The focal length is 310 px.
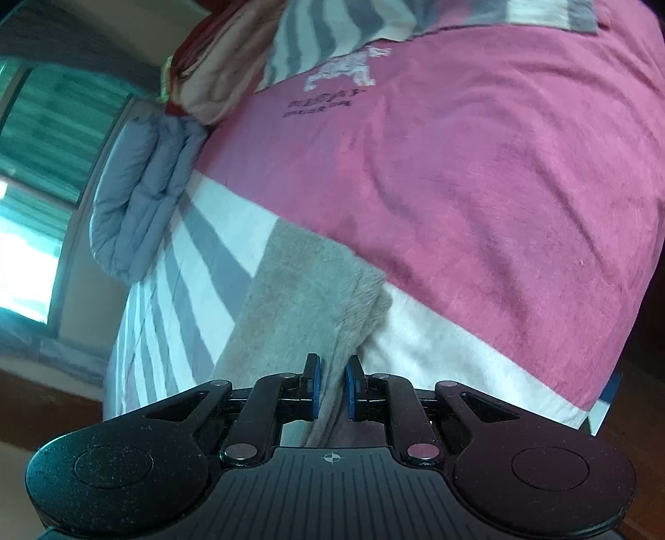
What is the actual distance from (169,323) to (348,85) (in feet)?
1.57

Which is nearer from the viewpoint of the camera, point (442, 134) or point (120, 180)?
point (442, 134)

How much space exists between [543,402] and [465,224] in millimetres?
102

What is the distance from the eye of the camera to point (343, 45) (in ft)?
1.15

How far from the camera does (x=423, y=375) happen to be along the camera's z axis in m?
0.15

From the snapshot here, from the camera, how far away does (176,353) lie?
1.424 feet

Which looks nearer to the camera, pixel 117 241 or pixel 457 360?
pixel 457 360

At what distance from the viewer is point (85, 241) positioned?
133.8cm

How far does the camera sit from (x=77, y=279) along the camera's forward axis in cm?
135.9

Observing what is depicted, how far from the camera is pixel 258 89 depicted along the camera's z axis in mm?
588

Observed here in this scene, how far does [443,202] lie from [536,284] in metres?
0.07

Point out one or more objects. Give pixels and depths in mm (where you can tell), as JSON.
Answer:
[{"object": "pants", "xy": [299, 291]}, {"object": "pink panel", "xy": [321, 103], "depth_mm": 336}]

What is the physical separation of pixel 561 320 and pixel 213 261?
1.333 feet

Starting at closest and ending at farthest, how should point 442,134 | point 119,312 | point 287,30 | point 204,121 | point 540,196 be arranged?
point 540,196
point 442,134
point 287,30
point 204,121
point 119,312

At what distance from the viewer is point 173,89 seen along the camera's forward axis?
655 millimetres

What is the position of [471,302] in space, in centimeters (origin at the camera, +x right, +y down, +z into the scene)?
(6.8, 0.8, 14.5)

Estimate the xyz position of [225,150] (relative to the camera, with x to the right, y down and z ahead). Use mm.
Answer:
(-229, -287, 581)

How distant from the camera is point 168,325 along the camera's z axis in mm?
505
